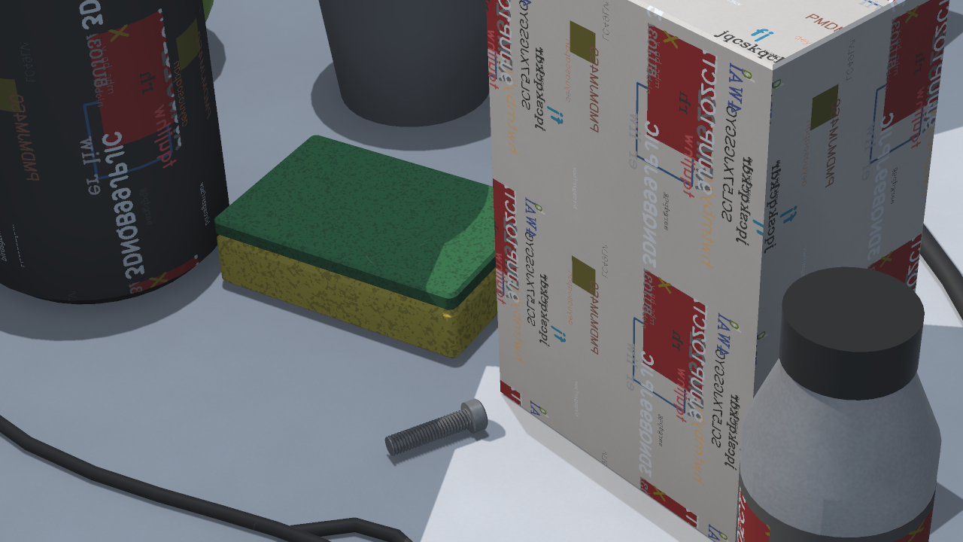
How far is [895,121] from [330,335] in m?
0.20

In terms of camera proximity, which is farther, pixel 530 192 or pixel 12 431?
pixel 12 431

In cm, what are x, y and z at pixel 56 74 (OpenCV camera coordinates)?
(-12.2, -5.6, 57.0)

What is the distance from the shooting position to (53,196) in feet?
1.95

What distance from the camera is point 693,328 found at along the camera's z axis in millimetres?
497

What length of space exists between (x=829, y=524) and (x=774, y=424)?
0.03 m

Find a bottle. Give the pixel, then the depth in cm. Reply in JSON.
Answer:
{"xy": [841, 418], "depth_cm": 42.3}

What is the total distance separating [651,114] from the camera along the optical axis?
1.555 ft

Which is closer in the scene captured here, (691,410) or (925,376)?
(691,410)

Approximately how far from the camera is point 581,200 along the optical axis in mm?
511

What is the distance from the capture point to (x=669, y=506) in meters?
0.54

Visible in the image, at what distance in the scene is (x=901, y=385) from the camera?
42.2 centimetres

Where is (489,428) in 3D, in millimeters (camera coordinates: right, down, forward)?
(2, 45, 570)

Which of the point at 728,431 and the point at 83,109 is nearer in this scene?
the point at 728,431

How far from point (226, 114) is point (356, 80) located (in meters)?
0.05

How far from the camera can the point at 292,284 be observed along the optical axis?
0.61 meters

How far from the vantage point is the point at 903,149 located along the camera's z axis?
0.49m
